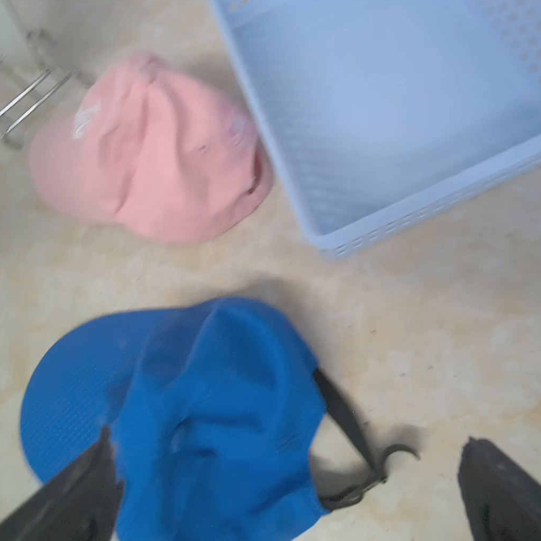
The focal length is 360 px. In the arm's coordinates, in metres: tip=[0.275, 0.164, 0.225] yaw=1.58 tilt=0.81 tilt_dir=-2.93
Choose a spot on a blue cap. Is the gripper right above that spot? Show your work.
Blue cap: pixel (195, 380)
Where the gripper would land: (348, 396)
Error right in the image ≈ -0.090 m
Error up in the image ≈ 0.012 m
Image right, in the arm's axes = (cos(yaw), sin(yaw)) = (cos(1.58), sin(1.58)) = (-0.009, 1.000)
Image up, in the arm's axes = (-sin(yaw), cos(yaw)) = (-1.000, -0.009)
Move = error right * image right + error up * image up = -0.090 * (-0.009, 1.000) + 0.012 * (-1.000, -0.009) = (-0.011, -0.090) m
Target = tip + move = (0.275, 0.164) + (-0.011, -0.090) = (0.264, 0.074) m
Distance to move = sqrt((-0.011)^2 + (-0.090)^2) = 0.091 m
Lined up (within 0.02 m)? 0.091 >= 0.02, so no
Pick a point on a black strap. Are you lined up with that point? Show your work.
Black strap: pixel (337, 409)
Where the gripper would land: (348, 396)
Error right in the image ≈ -0.008 m
Error up in the image ≈ -0.009 m
Image right, in the arm's axes = (cos(yaw), sin(yaw)) = (cos(1.58), sin(1.58)) = (-0.009, 1.000)
Image up, in the arm's axes = (-sin(yaw), cos(yaw)) = (-1.000, -0.009)
Move = error right * image right + error up * image up = -0.008 * (-0.009, 1.000) + (-0.009) * (-1.000, -0.009) = (0.009, -0.008) m
Target = tip + move = (0.275, 0.164) + (0.009, -0.008) = (0.284, 0.156) m
Distance to move = sqrt(0.009^2 + (-0.008)^2) = 0.012 m
Lined up (within 0.02 m)? 0.012 < 0.02, so yes
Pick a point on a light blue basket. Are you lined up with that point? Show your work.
Light blue basket: pixel (429, 68)
Where the gripper would land: (348, 396)
Error right in the image ≈ 0.093 m
Error up in the image ≈ 0.285 m
Image right, in the arm's axes = (cos(yaw), sin(yaw)) = (cos(1.58), sin(1.58)) = (-0.009, 1.000)
Image up, in the arm's axes = (-sin(yaw), cos(yaw)) = (-1.000, -0.009)
Move = error right * image right + error up * image up = 0.093 * (-0.009, 1.000) + 0.285 * (-1.000, -0.009) = (-0.286, 0.090) m
Target = tip + move = (0.275, 0.164) + (-0.286, 0.090) = (-0.011, 0.254) m
Distance to move = sqrt((-0.286)^2 + 0.090^2) = 0.300 m
Lined up (within 0.02 m)? 0.300 >= 0.02, so no
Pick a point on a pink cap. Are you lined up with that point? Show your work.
Pink cap: pixel (157, 163)
Where the gripper would land: (348, 396)
Error right in the image ≈ -0.149 m
Error up in the image ≈ 0.173 m
Image right, in the arm's axes = (cos(yaw), sin(yaw)) = (cos(1.58), sin(1.58)) = (-0.009, 1.000)
Image up, in the arm's axes = (-sin(yaw), cos(yaw)) = (-1.000, -0.009)
Move = error right * image right + error up * image up = -0.149 * (-0.009, 1.000) + 0.173 * (-1.000, -0.009) = (-0.172, -0.151) m
Target = tip + move = (0.275, 0.164) + (-0.172, -0.151) = (0.103, 0.013) m
Distance to move = sqrt((-0.172)^2 + (-0.151)^2) = 0.229 m
Lined up (within 0.02 m)? 0.229 >= 0.02, so no
